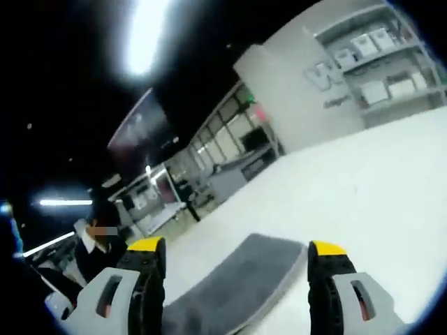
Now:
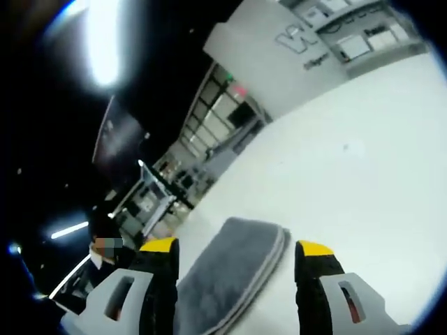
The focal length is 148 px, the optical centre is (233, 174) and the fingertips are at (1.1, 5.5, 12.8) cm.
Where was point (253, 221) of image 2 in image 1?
[277, 239]
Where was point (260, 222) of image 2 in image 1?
[284, 240]
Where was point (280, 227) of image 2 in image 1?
[303, 245]
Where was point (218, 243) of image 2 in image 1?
[242, 255]
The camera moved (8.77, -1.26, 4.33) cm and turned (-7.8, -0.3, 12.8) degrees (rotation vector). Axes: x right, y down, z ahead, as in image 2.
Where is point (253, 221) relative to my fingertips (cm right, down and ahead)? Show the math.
In image 1: (277, 239)
Lens distortion: too large to triangulate
Estimated depth ≈ 26.8 cm
Right of the camera ≈ 3.9 cm
Down from the camera ≈ 8.9 cm
Offset = (right, down, depth) - fingertips = (3.9, 8.9, 26.8) - (1.1, 5.5, 12.8) = (2.8, 3.4, 14.0) cm
Would the fingertips close on that exact spot? no
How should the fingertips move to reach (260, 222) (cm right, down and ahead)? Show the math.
In image 1: (284, 240)
Lens distortion: too large to triangulate
Estimated depth ≈ 24.9 cm
Right of the camera ≈ 4.9 cm
Down from the camera ≈ 8.6 cm
Offset = (right, down, depth) - fingertips = (4.9, 8.6, 24.9) - (1.1, 5.5, 12.8) = (3.8, 3.1, 12.1) cm
Would the fingertips close on that exact spot? no
